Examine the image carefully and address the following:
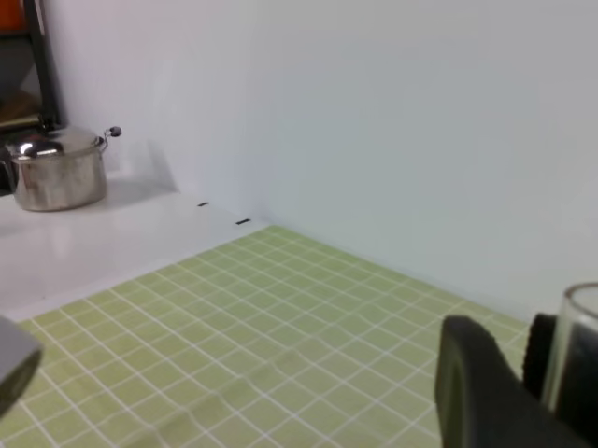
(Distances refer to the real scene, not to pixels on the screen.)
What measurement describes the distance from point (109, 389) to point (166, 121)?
2.352ft

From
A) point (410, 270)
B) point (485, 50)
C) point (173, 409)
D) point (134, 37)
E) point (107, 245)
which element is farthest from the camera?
point (134, 37)

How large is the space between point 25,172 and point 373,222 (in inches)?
27.42

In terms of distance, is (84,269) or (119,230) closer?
(84,269)

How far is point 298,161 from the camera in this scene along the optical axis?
971mm

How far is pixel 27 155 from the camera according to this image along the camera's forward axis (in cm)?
110.6

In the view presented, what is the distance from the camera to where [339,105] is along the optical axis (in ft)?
2.83

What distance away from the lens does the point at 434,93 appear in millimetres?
741

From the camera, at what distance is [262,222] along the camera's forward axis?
1077mm

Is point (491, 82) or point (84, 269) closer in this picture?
point (491, 82)

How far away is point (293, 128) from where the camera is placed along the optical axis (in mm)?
951

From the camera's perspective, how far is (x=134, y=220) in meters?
1.10

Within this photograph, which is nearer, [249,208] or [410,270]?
[410,270]

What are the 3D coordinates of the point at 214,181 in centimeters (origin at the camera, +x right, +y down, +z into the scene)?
(-15.3, -12.2, 116.9)

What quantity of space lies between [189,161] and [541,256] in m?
0.75

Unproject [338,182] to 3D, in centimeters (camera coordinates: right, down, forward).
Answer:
(8.1, -9.4, 91.9)

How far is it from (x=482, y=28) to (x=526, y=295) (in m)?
0.34

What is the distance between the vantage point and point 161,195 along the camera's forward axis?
123.0 cm

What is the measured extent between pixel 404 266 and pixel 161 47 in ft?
2.17

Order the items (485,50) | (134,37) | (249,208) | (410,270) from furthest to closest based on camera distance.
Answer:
(134,37)
(249,208)
(410,270)
(485,50)

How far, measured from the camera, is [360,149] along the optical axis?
2.830 feet

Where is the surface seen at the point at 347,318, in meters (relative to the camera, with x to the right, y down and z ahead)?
(0.079, 0.105, 0.765)

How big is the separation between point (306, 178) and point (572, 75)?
45.6 centimetres
